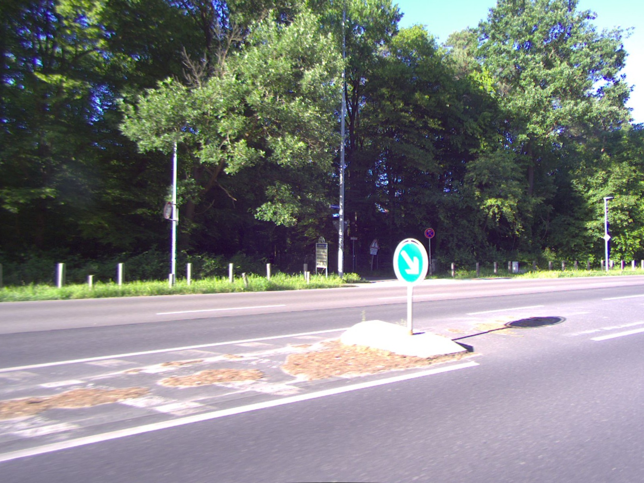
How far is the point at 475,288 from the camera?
1353cm

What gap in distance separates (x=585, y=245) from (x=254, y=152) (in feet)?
107

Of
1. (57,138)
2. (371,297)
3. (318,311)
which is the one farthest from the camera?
(57,138)

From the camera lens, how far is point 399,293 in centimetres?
1196

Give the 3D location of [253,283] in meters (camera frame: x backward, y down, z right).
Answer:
(-13.38, 1.37, -2.29)

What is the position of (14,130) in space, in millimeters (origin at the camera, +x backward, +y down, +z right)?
(-15126, -3948, -11366)

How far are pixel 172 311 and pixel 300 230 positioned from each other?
3109 cm

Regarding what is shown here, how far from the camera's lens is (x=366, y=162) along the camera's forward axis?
2941 centimetres

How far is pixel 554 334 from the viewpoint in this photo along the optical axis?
668 centimetres

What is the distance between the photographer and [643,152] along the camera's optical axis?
3264cm

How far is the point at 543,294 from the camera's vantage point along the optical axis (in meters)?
11.9

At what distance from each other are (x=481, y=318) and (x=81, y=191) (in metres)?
18.4

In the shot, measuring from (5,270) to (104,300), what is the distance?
27.5ft

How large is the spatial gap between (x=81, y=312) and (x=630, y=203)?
40.4 metres

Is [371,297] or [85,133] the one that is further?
[85,133]

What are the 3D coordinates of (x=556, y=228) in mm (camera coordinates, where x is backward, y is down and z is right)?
(-37266, -1187, 22510)

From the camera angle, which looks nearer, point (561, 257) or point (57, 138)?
point (57, 138)

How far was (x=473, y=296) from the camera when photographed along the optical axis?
11256mm

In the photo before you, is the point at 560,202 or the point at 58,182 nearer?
the point at 58,182

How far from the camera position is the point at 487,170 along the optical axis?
26.3 m

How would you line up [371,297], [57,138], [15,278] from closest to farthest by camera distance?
[371,297] → [15,278] → [57,138]

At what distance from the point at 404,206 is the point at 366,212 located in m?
6.95

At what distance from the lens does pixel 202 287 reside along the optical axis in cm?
1241
